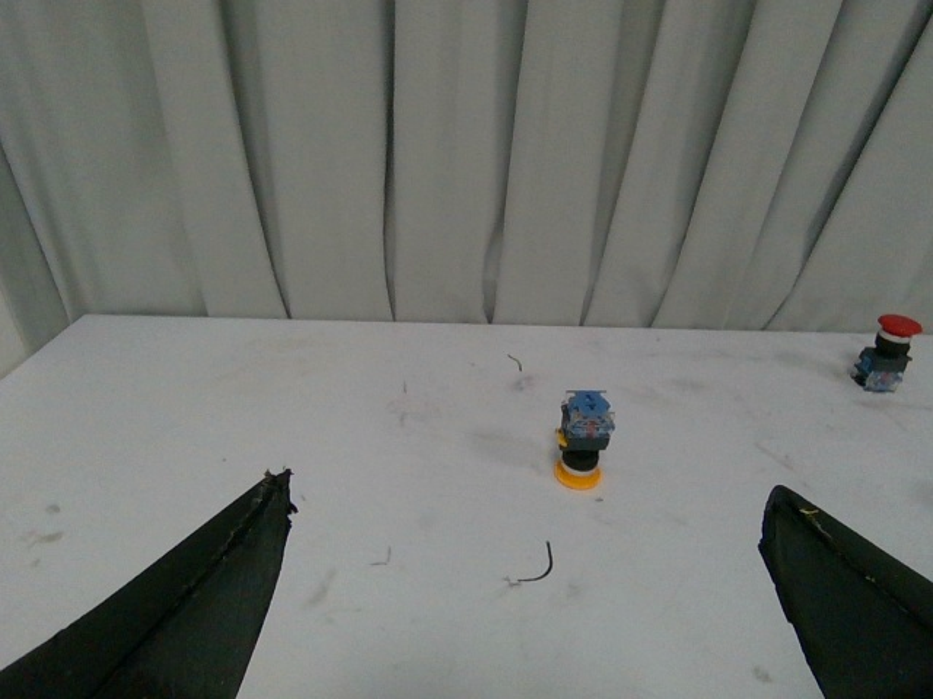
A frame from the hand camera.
does the yellow button at (583, 439) fall within 690 millimeters of gripper tips
Yes or no? -> yes
